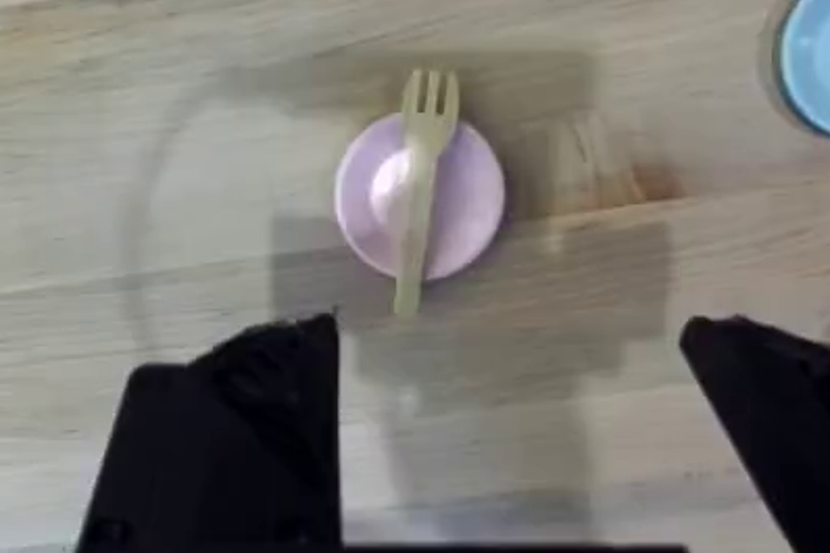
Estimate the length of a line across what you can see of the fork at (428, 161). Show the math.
True size ≈ 9.3 cm
Endpoints: (424, 273), (433, 71)
Size in the image = √((433 − 424)² + (273 − 71)²) = 202 px
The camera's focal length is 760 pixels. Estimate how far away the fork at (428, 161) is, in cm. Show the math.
Distance = focal length × true size / size in the image = 760 × 9.3 / 202 = 35.0 cm
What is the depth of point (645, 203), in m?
0.363
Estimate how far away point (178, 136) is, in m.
0.372
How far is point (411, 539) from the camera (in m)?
0.397
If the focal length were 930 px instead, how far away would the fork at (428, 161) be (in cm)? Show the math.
Distance = focal length × true size / size in the image = 930 × 9.3 / 202 = 42.8 cm
